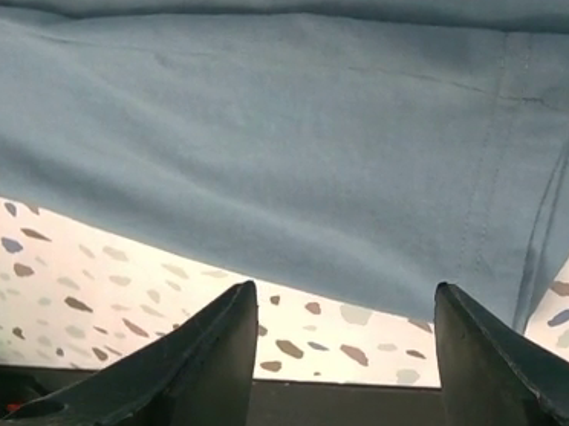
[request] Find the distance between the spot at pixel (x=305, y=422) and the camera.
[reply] 15.9 in
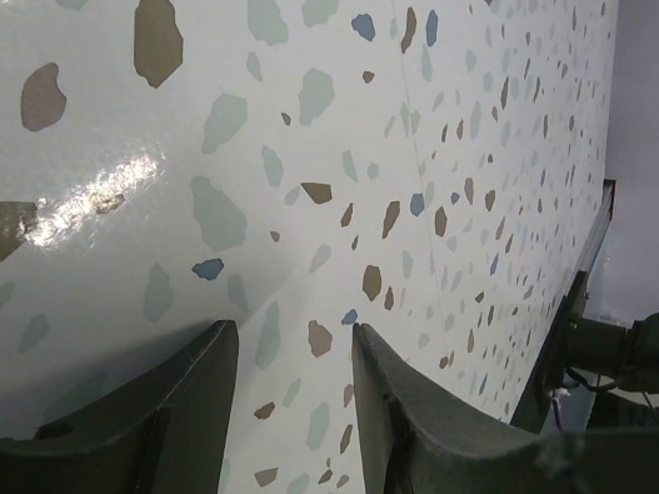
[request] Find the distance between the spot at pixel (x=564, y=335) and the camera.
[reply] 23.1 in
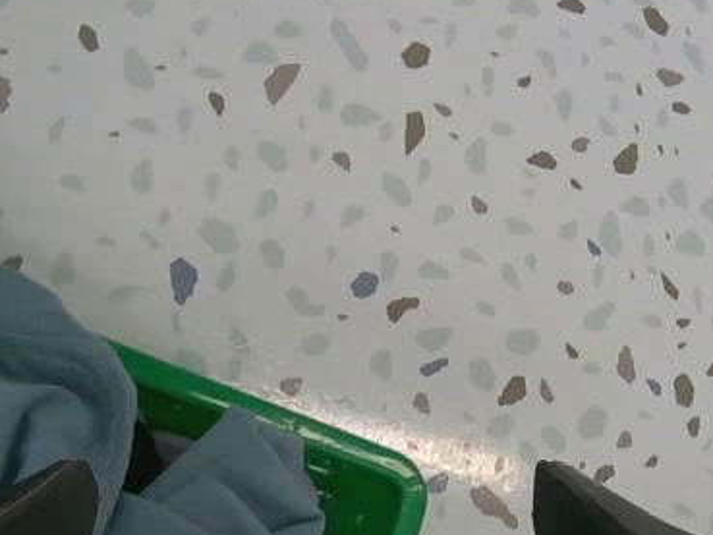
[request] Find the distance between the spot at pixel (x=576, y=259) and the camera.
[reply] 16.6 in
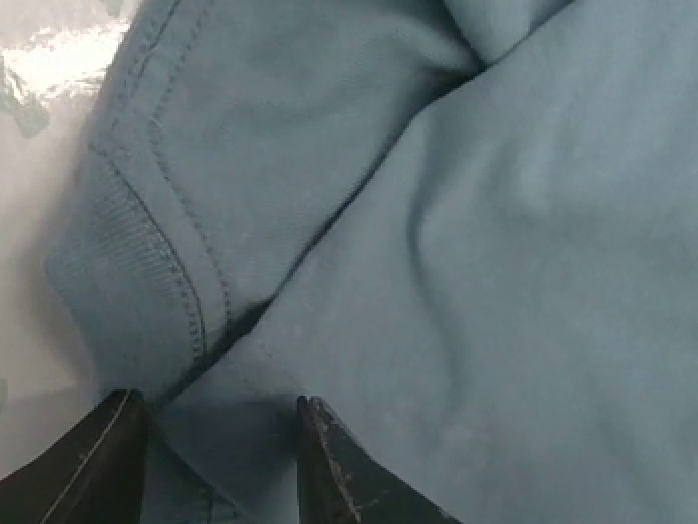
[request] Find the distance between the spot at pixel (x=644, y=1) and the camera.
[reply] 7.2 in
